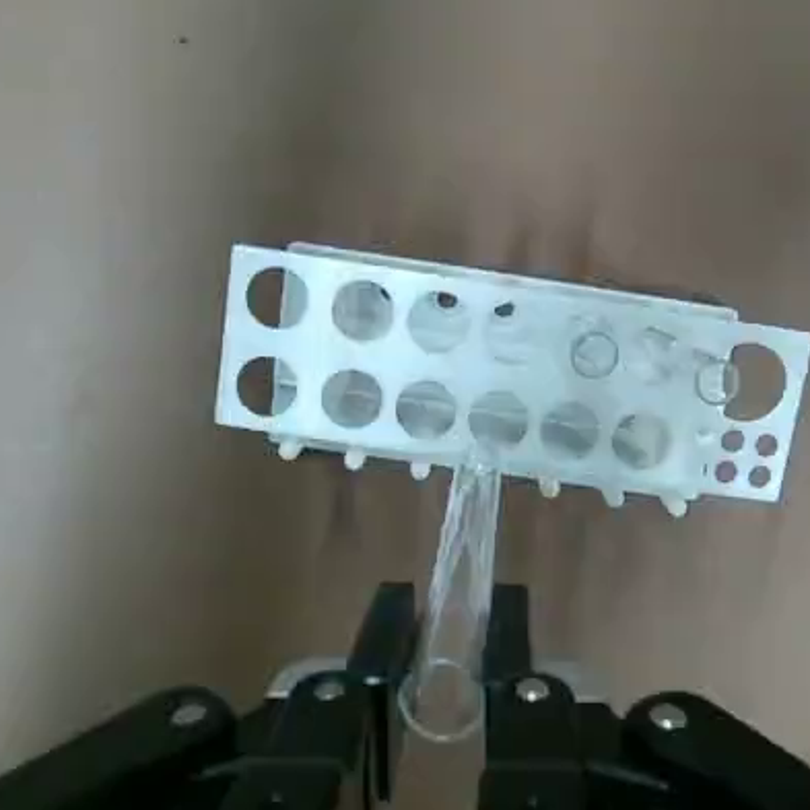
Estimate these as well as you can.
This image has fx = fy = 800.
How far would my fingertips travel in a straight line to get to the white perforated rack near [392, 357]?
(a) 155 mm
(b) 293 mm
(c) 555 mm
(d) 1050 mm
(a)
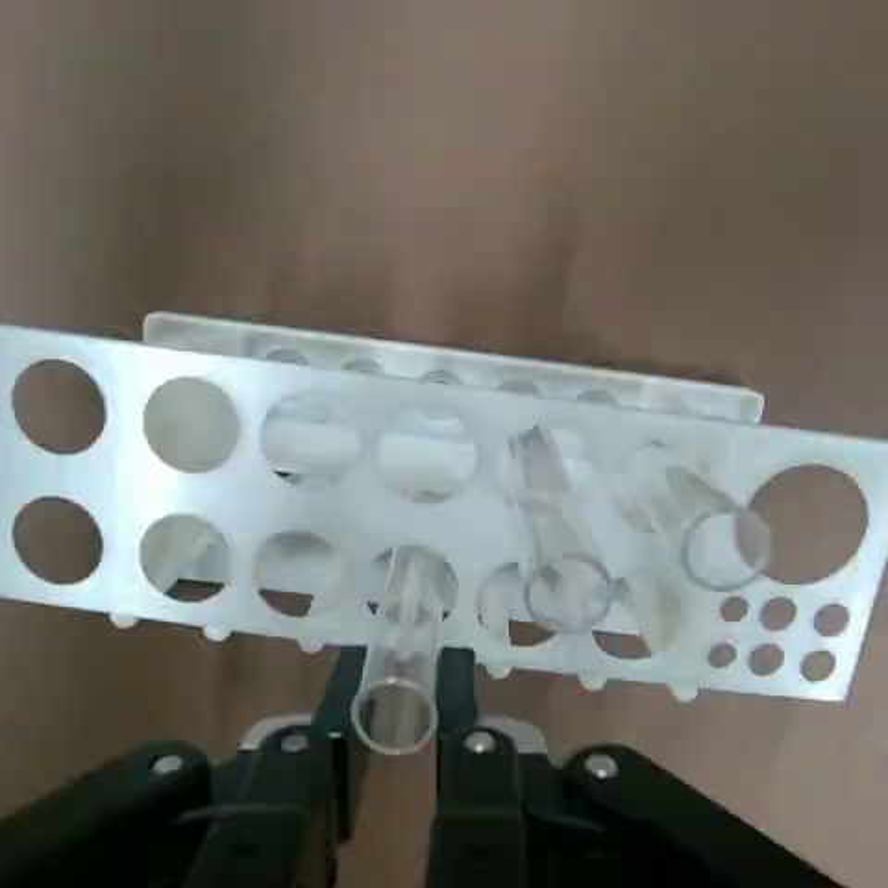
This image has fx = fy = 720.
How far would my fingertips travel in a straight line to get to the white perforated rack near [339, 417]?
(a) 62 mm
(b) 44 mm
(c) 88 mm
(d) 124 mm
(a)
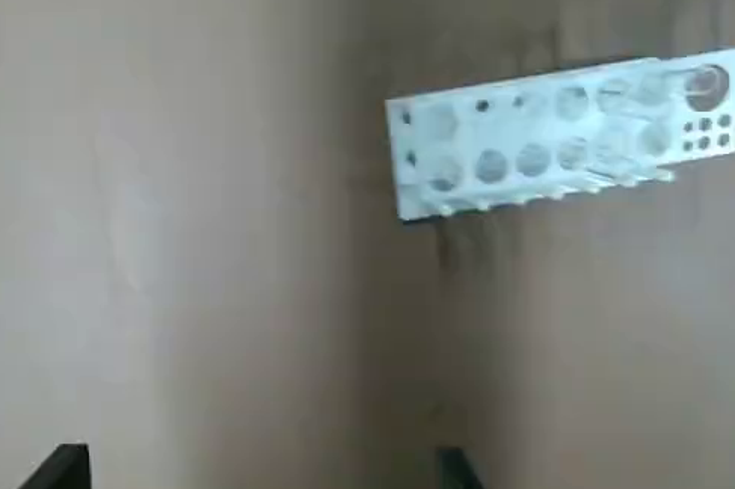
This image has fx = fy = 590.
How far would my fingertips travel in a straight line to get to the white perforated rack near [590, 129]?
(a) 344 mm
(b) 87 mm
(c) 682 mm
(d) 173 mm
(a)
